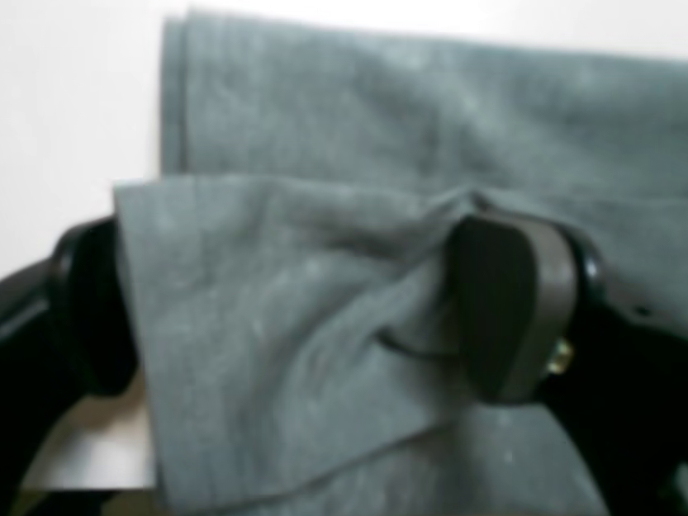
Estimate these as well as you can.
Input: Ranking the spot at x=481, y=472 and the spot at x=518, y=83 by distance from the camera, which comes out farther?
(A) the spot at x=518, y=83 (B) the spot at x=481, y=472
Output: (A)
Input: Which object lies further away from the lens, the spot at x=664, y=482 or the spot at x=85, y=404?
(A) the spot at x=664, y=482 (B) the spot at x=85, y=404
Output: (B)
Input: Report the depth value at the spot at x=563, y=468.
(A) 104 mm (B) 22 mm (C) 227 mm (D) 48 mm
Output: (A)
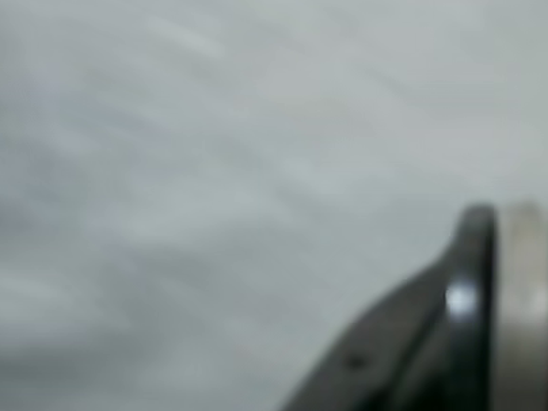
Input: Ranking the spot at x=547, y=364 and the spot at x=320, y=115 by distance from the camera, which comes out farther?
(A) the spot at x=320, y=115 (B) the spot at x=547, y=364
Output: (A)
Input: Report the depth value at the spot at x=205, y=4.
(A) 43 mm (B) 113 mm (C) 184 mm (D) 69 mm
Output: (C)
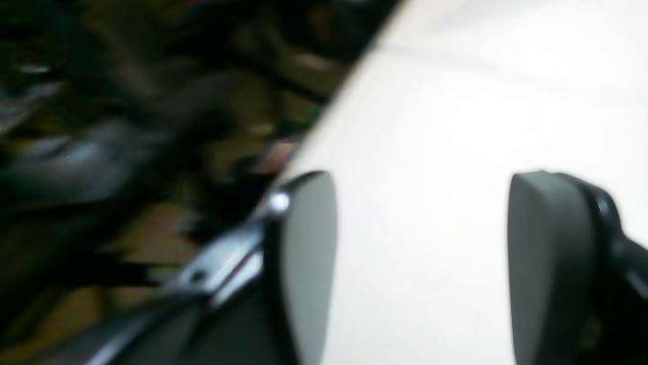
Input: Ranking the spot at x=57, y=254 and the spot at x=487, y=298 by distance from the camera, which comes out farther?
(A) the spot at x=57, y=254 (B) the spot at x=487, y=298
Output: (A)
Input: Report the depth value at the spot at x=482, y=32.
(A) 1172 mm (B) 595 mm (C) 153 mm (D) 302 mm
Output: (B)
